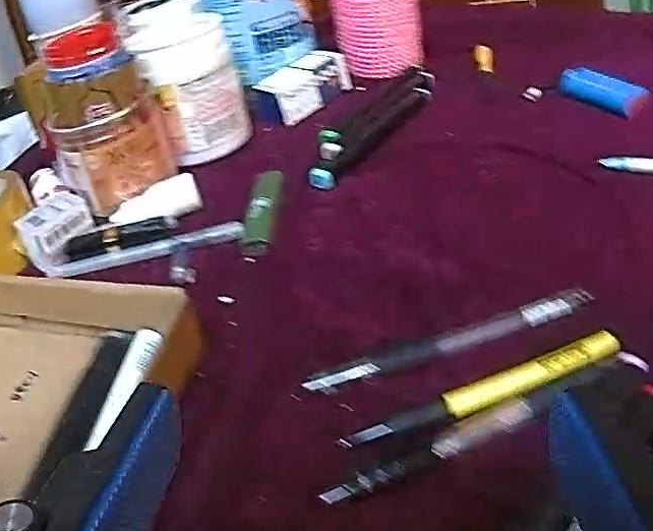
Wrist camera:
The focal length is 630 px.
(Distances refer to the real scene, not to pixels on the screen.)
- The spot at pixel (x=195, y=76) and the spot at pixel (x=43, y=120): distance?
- about 13.5 cm
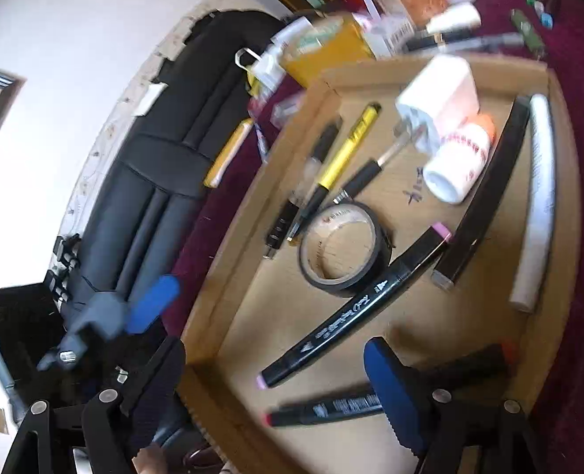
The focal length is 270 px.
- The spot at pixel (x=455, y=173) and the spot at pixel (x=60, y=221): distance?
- about 134.9 cm
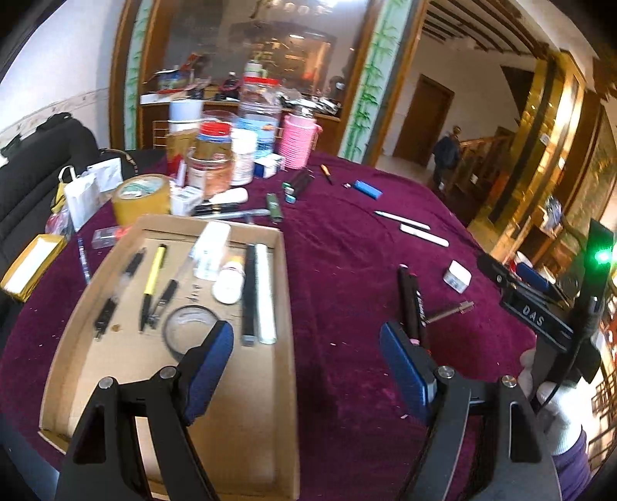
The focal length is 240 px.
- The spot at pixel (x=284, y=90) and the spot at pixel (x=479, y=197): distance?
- about 297.9 cm
